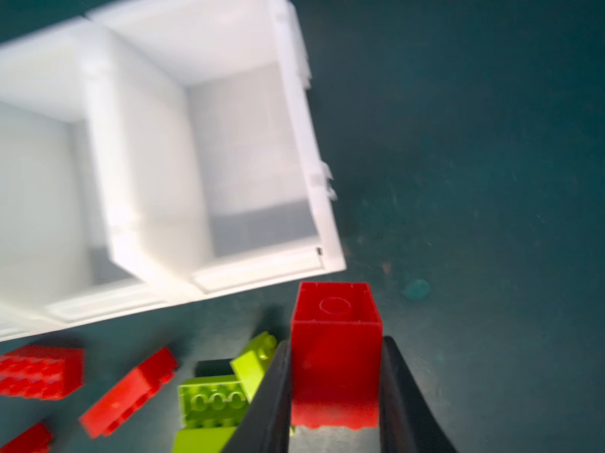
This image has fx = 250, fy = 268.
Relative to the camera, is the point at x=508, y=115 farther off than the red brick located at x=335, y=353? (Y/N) Y.
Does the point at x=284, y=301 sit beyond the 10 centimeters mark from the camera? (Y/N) Y.
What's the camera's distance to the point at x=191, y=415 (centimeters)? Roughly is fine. ~22 centimeters.
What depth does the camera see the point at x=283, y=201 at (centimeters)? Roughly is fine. ~22 centimeters.
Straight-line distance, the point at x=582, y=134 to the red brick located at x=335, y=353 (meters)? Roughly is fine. ~0.25 meters.
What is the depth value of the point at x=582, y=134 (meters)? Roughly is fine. ~0.18 meters.
